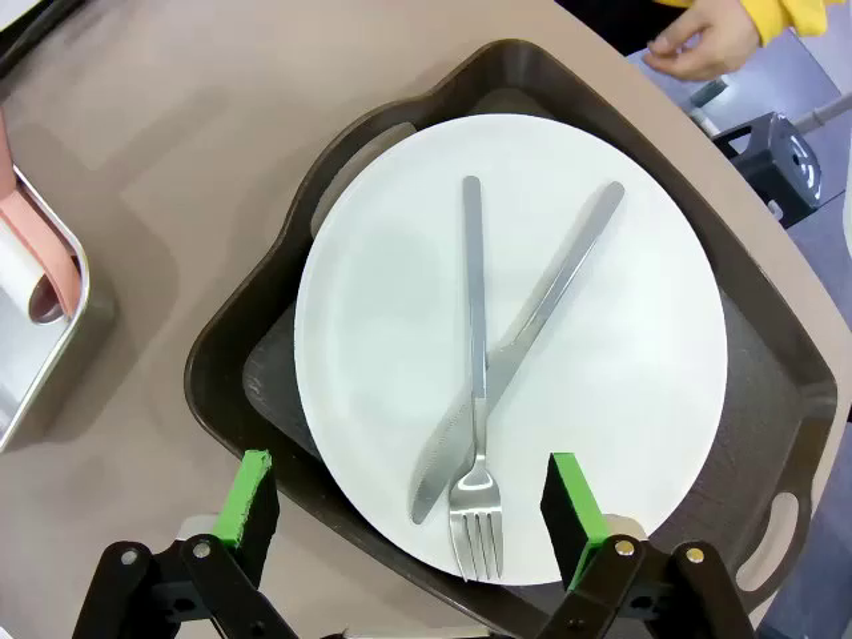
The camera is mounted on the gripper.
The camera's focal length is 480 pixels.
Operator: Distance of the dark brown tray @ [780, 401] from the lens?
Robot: About 11.9 inches
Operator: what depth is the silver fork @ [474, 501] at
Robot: About 9.0 inches
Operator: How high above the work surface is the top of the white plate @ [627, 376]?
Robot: About 0.9 inches
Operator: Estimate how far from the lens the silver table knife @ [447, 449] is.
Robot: About 9.2 inches
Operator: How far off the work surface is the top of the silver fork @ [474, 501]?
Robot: About 0.9 inches
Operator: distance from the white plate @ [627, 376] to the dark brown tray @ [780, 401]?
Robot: About 6.6 inches
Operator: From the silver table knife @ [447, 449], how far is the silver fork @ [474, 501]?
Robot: About 1.2 inches
